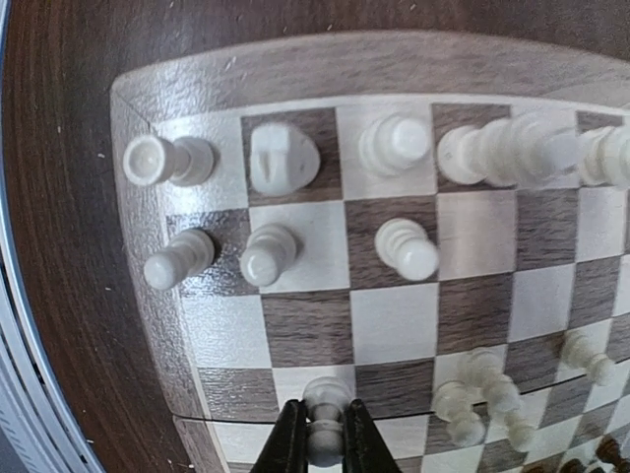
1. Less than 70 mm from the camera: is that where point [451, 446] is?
no
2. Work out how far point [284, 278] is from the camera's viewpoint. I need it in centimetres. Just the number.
11.0
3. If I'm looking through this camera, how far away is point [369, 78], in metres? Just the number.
0.097
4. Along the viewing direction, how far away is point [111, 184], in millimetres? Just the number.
131
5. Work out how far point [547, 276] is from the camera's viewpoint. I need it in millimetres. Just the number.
107
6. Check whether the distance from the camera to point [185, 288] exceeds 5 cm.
yes
